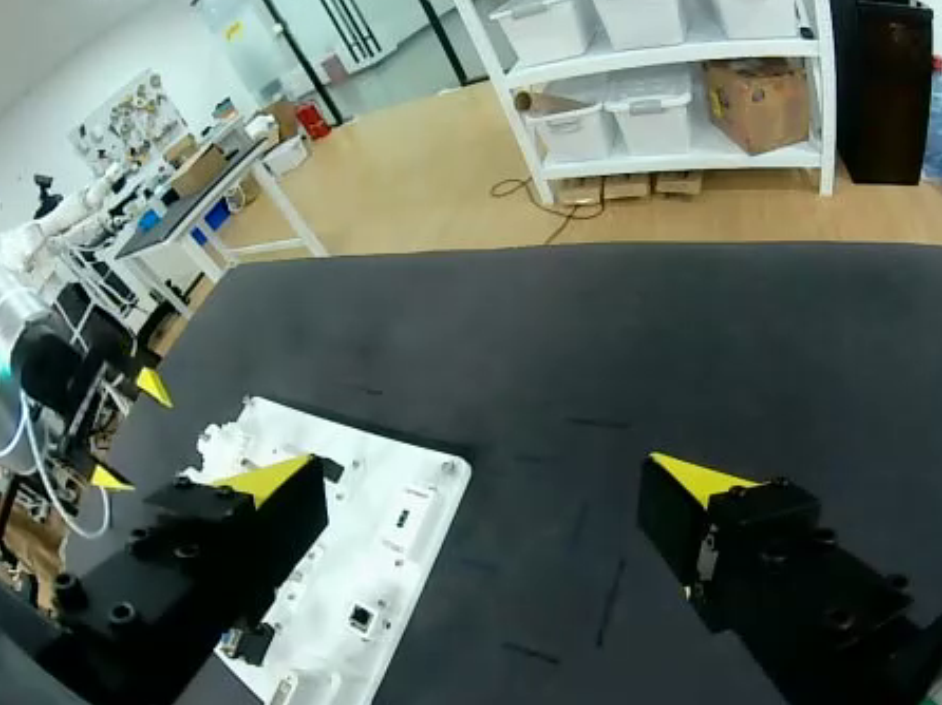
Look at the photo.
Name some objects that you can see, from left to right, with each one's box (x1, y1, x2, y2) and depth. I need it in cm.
brown cardboard box: [171, 146, 228, 198], 158.5 cm
brown cardboard box: [264, 99, 300, 141], 328.4 cm
white metal shelf: [505, 19, 819, 89], 103.1 cm
white storage bin: [524, 76, 617, 163], 147.6 cm
white metal shelf: [543, 118, 822, 179], 133.9 cm
brown cardboard box: [553, 177, 602, 207], 164.0 cm
white storage bin: [604, 65, 693, 156], 129.7 cm
brown cardboard box: [604, 173, 651, 201], 154.9 cm
brown cardboard box: [655, 171, 703, 196], 145.0 cm
brown cardboard box: [705, 59, 809, 154], 111.4 cm

